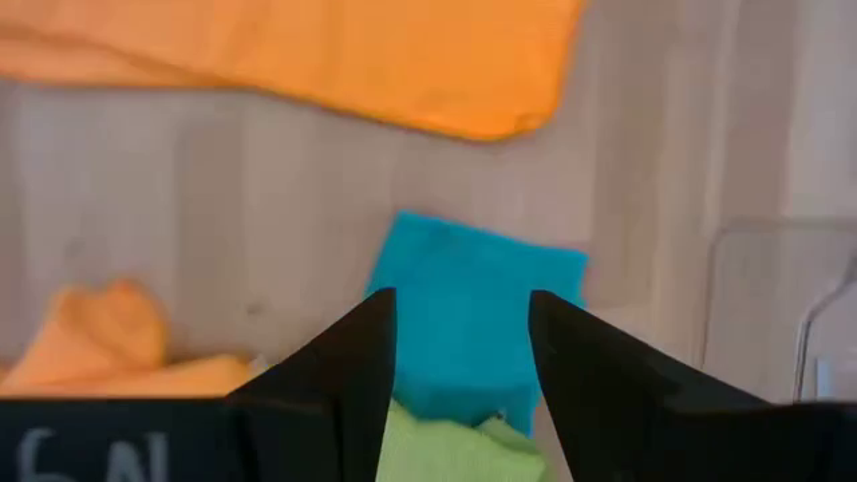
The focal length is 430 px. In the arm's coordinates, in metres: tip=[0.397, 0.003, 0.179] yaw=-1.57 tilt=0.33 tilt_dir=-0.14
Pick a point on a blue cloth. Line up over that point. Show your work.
Blue cloth: pixel (462, 273)
Where the gripper would land: (431, 259)
Gap right in the image ≈ 0.021 m
Gap up in the image ≈ -0.010 m
Image right, in the arm's axes = (cos(yaw), sin(yaw)) = (cos(-1.57), sin(-1.57)) = (0.001, -1.000)
Image up, in the arm's axes = (-sin(yaw), cos(yaw)) = (1.000, 0.001)
Move = gap right * image right + gap up * image up = 0.021 * (0.001, -1.000) + (-0.010) * (1.000, 0.001) = (-0.010, -0.021) m
Goal = tip + move = (0.397, 0.003) + (-0.010, -0.021) = (0.387, -0.018) m
Distance to move = sqrt((-0.010)^2 + (-0.021)^2) = 0.023 m
Lined up before the move (within 0.02 m)? 0.023 >= 0.02, so no
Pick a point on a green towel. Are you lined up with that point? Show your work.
Green towel: pixel (435, 450)
Where the gripper would land: (431, 259)
Gap right in the image ≈ 0.001 m
Gap up in the image ≈ -0.107 m
Image right, in the arm's axes = (cos(yaw), sin(yaw)) = (cos(-1.57), sin(-1.57)) = (0.001, -1.000)
Image up, in the arm's axes = (-sin(yaw), cos(yaw)) = (1.000, 0.001)
Move = gap right * image right + gap up * image up = 0.001 * (0.001, -1.000) + (-0.107) * (1.000, 0.001) = (-0.107, -0.001) m
Goal = tip + move = (0.397, 0.003) + (-0.107, -0.001) = (0.290, 0.002) m
Distance to move = sqrt((-0.107)^2 + (-0.001)^2) = 0.107 m
Lined up (within 0.02 m)? 0.107 >= 0.02, so no
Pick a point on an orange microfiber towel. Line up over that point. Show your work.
Orange microfiber towel: pixel (442, 66)
Where the gripper would land: (431, 259)
Gap right in the image ≈ 0.006 m
Gap up in the image ≈ 0.127 m
Image right, in the arm's axes = (cos(yaw), sin(yaw)) = (cos(-1.57), sin(-1.57)) = (0.001, -1.000)
Image up, in the arm's axes = (-sin(yaw), cos(yaw)) = (1.000, 0.001)
Move = gap right * image right + gap up * image up = 0.006 * (0.001, -1.000) + 0.127 * (1.000, 0.001) = (0.127, -0.006) m
Goal = tip + move = (0.397, 0.003) + (0.127, -0.006) = (0.524, -0.003) m
Distance to move = sqrt(0.127^2 + (-0.006)^2) = 0.127 m
Lined up before the move (within 0.02 m)? 0.127 >= 0.02, so no
